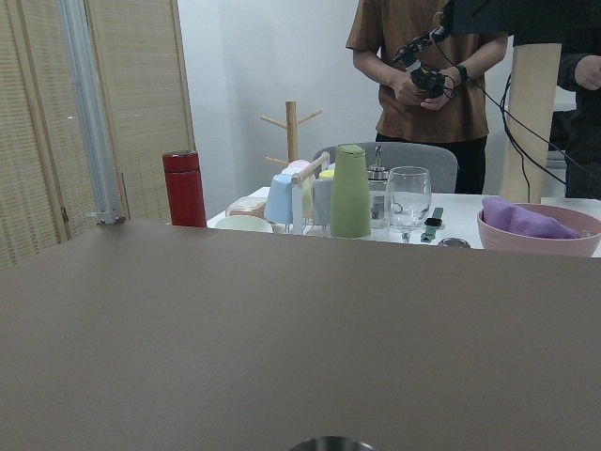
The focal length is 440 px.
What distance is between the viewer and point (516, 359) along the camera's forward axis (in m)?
0.389

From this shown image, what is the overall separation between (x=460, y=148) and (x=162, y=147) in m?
1.157

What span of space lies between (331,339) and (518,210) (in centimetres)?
50.0

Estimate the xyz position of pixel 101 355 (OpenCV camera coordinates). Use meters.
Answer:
(-0.192, 0.123, 0.421)

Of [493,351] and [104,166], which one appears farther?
[104,166]

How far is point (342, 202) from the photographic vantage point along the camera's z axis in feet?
2.359

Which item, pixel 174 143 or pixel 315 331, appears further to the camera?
pixel 174 143

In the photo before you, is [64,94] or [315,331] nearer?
[315,331]

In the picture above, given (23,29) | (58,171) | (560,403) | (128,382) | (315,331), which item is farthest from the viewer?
(58,171)

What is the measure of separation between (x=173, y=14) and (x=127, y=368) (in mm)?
1731

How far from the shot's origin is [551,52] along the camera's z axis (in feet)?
3.342

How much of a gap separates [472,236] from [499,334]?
565 mm

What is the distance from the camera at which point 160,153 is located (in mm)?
1786

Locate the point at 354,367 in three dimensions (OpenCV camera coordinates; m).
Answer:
(0.048, 0.124, 0.389)

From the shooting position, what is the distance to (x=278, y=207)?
2.764 ft

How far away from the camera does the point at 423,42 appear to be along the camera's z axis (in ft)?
4.062

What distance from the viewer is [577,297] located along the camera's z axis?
0.486 metres

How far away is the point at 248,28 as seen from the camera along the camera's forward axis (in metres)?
2.474

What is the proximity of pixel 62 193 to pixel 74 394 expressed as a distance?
3.506 ft

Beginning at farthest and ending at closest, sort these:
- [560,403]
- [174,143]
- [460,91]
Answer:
[174,143] > [460,91] > [560,403]

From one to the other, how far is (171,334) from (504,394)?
1.034 ft

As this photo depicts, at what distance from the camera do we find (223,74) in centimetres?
259.7

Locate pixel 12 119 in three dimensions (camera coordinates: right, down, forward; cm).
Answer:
(-74.9, -28.1, 112.9)
